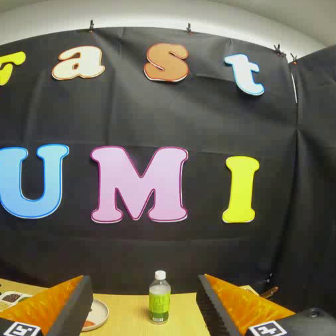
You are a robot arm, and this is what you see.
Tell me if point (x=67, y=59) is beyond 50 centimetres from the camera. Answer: Yes.
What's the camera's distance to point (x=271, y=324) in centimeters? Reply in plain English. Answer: The estimated depth of point (x=271, y=324) from the camera is 5.8 centimetres.
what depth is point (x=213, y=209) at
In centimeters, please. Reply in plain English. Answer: Along the camera's viewing axis, point (x=213, y=209) is 79.2 centimetres out.
